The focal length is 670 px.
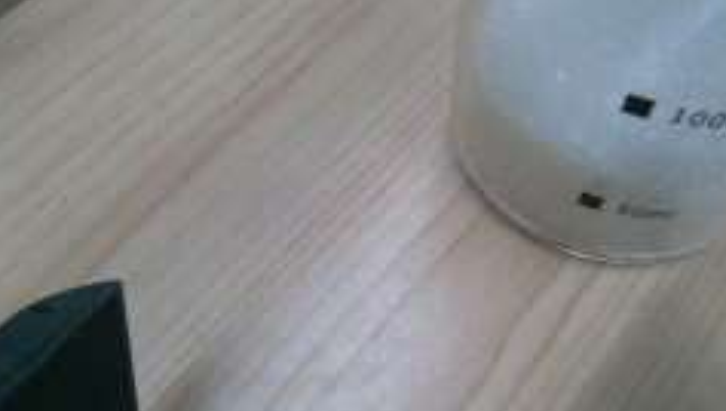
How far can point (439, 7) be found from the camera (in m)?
0.124

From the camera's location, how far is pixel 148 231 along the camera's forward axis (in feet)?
0.329

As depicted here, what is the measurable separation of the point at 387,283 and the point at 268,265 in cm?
1.8

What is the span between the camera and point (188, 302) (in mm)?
94

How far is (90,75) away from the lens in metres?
0.118

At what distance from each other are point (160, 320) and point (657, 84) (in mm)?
69

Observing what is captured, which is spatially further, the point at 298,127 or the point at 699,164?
the point at 298,127

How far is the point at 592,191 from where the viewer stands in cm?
8.1

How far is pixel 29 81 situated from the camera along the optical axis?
0.387 ft

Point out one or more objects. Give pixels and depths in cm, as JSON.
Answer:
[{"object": "jar", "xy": [644, 81], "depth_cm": 6.5}]

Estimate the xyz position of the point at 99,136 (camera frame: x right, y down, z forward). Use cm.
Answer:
(-4.3, -1.1, 11.1)

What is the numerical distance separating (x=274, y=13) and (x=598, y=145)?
71 mm

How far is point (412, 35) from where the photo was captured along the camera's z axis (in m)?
0.121

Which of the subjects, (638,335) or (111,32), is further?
(111,32)

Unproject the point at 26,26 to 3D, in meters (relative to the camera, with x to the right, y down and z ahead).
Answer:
(-0.062, -0.033, 0.126)

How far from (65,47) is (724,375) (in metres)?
0.119

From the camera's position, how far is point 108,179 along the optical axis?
106 mm
